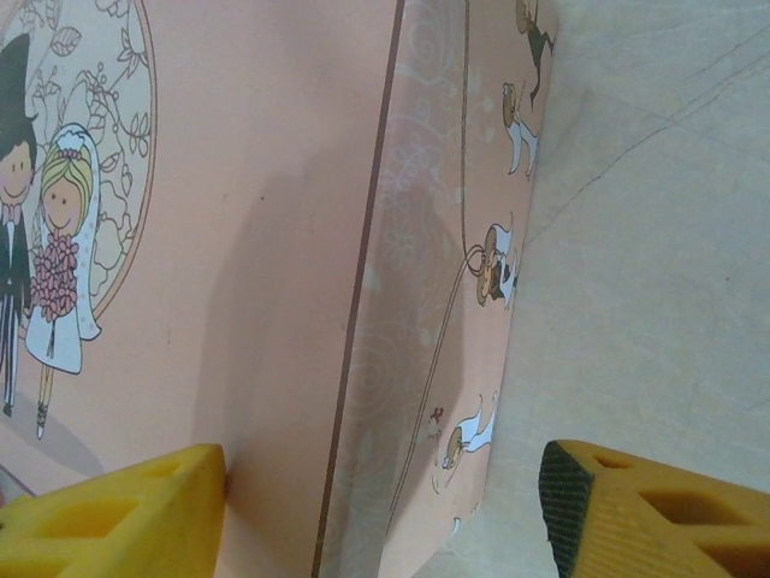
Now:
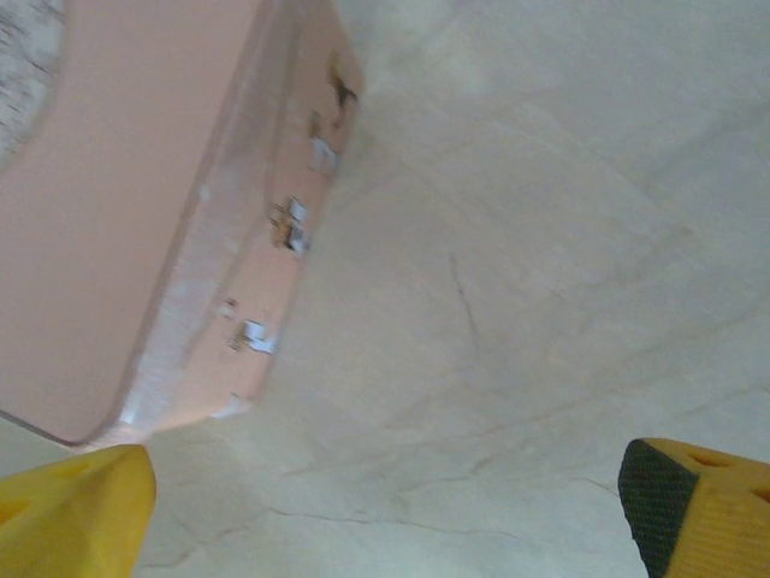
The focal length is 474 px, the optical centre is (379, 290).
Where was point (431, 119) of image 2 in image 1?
[692, 37]
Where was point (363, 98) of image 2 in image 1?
[559, 43]
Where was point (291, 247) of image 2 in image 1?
[501, 294]
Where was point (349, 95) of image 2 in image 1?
[544, 42]
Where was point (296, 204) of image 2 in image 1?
[499, 231]
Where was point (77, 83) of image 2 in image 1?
[176, 145]
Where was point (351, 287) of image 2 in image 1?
[599, 333]
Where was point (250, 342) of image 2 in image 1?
[467, 446]
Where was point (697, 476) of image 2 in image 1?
on the gripper
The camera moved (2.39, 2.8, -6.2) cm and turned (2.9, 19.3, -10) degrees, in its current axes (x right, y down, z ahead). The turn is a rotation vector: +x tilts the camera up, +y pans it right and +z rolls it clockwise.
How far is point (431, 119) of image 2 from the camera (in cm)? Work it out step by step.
Match in image 1: (692, 37)
Lens distortion: small
With the camera's turn undone = (692, 37) rotated by (-2.9, -19.3, 10) degrees = (524, 137)
Shift in x = 524 − 431 = 93 px
Pixels from centre = 524 − 379 = 145 px
Depth = (focal length × move right − pixels from centre × move ahead) / shift = (474 × 2.39 − 145 × (-6.2)) / 93 = (1132.86 − (-899)) / 93 = 2031.86 / 93 = 21.8 cm
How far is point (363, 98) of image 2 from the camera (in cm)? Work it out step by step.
Match in image 1: (559, 43)
Lens distortion: small
With the camera's turn undone = (559, 43) rotated by (-2.9, -19.3, 10) degrees = (424, 108)
Shift in x = 424 − 363 = 61 px
Pixels from centre = 424 − 379 = 45 px
Depth = (focal length × move right − pixels from centre × move ahead) / shift = (474 × 2.39 − 45 × (-6.2)) / 61 = (1132.86 − (-279)) / 61 = 1411.86 / 61 = 23.1 cm
